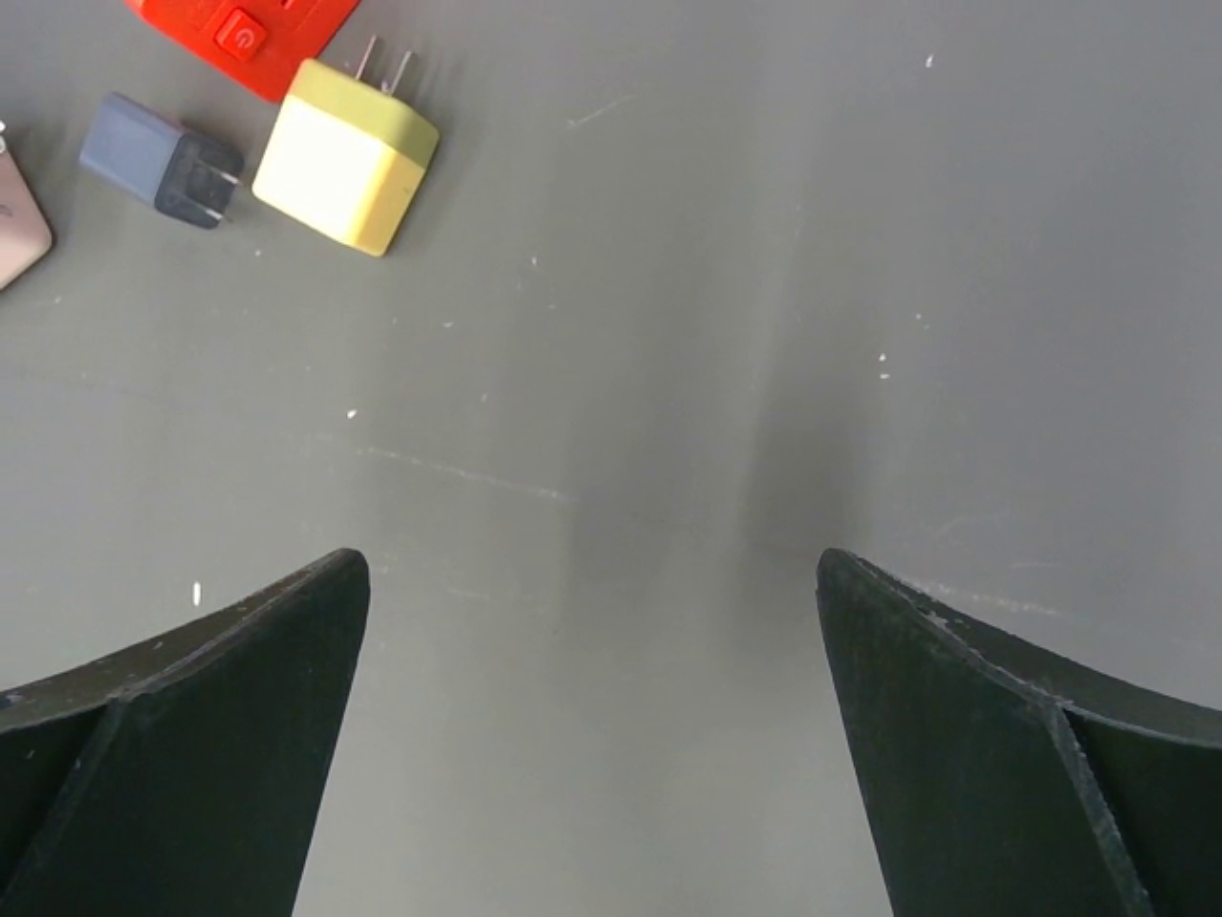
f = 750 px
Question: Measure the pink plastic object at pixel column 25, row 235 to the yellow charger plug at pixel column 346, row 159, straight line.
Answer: Around 13.9 centimeters.

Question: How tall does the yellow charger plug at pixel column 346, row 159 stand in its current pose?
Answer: It stands 2.8 centimeters high.

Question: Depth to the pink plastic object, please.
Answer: About 26.6 centimeters from the camera.

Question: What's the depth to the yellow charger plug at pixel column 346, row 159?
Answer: It's roughly 22.2 centimeters from the lens.

